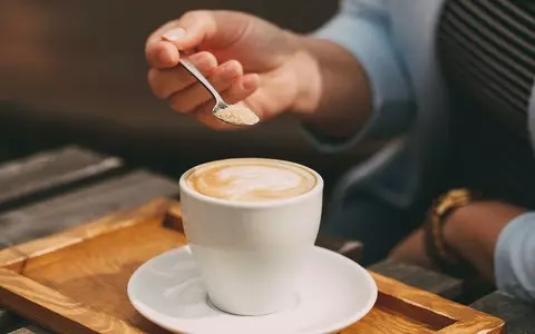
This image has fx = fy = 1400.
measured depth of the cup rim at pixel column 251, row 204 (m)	0.83
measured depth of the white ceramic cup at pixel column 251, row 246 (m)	0.84
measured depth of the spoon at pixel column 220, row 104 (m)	0.94
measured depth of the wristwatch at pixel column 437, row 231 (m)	1.06
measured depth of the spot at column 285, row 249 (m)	0.85
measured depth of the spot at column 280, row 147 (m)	1.53
